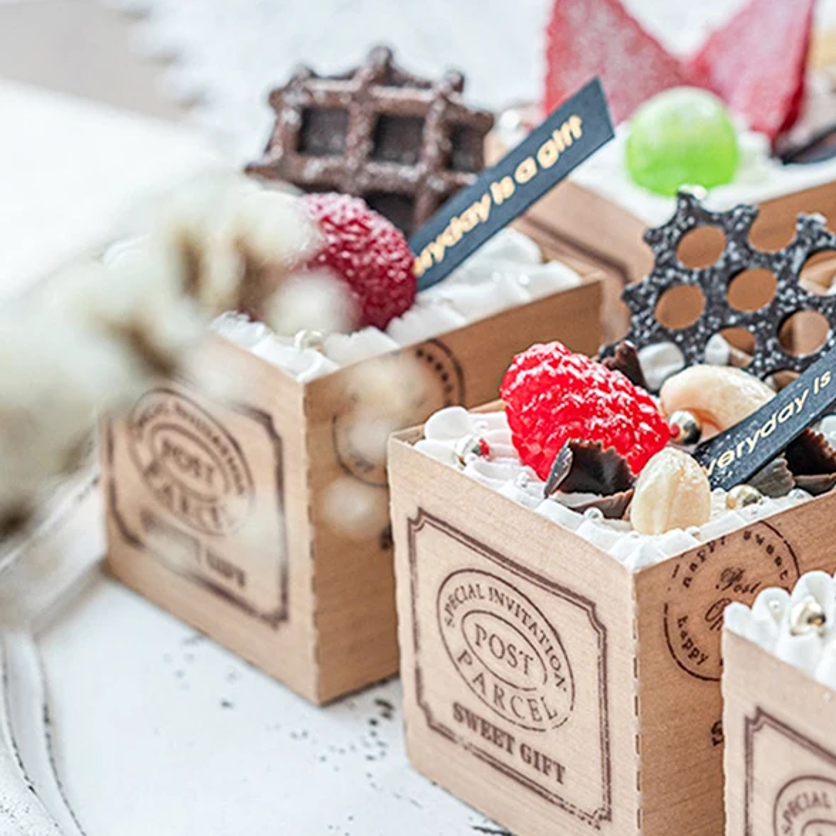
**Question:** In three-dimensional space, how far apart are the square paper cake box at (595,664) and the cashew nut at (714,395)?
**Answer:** I get 0.051m.

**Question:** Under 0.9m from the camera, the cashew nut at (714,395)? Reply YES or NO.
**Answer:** YES

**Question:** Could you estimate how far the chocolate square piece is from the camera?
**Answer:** Estimated at 0.539m.

